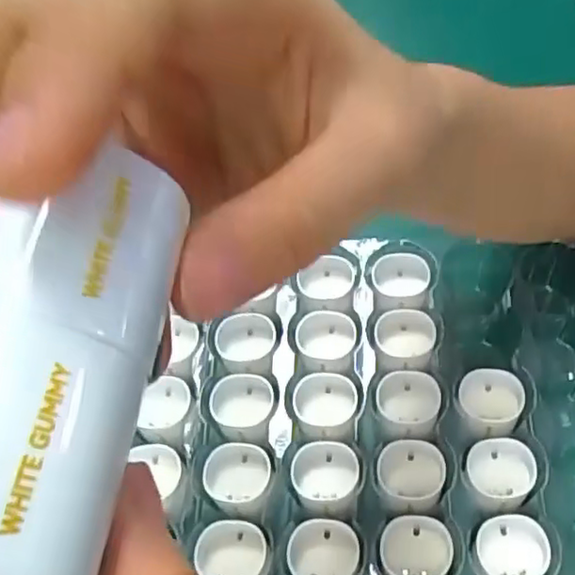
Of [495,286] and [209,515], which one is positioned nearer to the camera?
[209,515]

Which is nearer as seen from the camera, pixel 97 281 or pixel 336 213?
pixel 97 281

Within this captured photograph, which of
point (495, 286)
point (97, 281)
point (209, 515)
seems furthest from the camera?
point (495, 286)

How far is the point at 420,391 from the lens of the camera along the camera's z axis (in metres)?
0.32

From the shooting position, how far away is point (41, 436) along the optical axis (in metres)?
0.09

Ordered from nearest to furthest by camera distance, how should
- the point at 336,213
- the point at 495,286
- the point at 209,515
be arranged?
the point at 336,213
the point at 209,515
the point at 495,286

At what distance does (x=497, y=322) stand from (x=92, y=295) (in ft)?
0.94

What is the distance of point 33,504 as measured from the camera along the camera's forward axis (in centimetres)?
8.3

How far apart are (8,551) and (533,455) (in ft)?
0.82

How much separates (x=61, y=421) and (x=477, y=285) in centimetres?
31.6

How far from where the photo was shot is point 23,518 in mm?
82

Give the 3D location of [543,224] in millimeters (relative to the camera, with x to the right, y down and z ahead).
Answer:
(123, -29, 309)

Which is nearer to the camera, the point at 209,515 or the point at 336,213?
the point at 336,213

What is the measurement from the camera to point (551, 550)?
25.5 centimetres

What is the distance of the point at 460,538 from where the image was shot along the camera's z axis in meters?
0.27

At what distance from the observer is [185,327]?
35.3 centimetres

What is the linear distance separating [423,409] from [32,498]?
0.25 meters

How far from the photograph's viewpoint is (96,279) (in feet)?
0.34

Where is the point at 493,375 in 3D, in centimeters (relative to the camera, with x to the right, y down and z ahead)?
(10.2, 4.4, 31.0)

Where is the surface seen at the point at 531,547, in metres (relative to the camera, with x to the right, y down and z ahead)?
(0.106, 0.113, 0.265)

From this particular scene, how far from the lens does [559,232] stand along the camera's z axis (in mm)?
325

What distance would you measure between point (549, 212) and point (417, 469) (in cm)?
13.6

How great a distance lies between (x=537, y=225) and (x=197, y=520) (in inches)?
8.24
